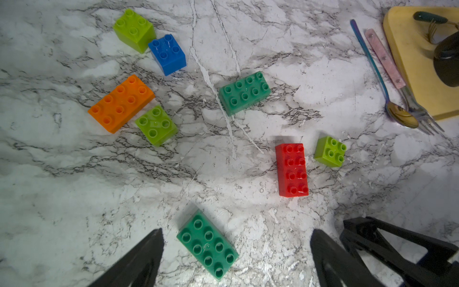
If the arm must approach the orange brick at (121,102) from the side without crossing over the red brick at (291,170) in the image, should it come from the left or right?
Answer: left
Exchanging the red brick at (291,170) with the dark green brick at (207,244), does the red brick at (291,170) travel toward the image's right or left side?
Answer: left
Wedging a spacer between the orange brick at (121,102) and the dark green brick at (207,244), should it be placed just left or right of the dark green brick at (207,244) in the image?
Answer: left
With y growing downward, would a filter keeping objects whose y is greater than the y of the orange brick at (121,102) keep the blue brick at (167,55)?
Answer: no
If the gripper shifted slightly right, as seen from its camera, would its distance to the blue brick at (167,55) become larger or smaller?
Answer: larger
